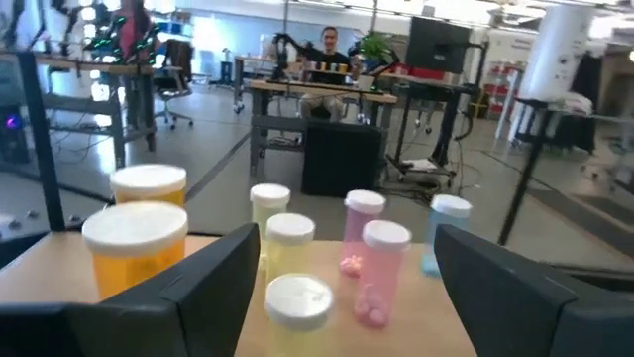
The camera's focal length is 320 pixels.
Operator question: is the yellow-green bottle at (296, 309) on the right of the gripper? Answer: nope
